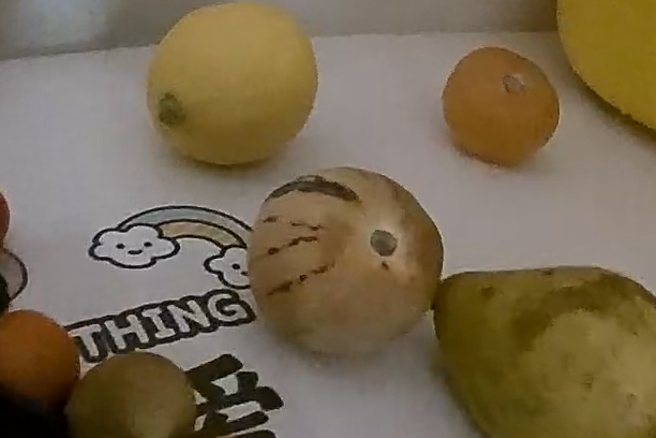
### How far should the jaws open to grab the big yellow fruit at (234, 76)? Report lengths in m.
Probably around 0.055 m.

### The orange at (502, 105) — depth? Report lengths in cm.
29.4 cm from the camera.

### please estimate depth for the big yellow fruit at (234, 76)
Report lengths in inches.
That's 9.6 in.

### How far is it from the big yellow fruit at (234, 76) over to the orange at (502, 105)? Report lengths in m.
It's about 0.114 m.

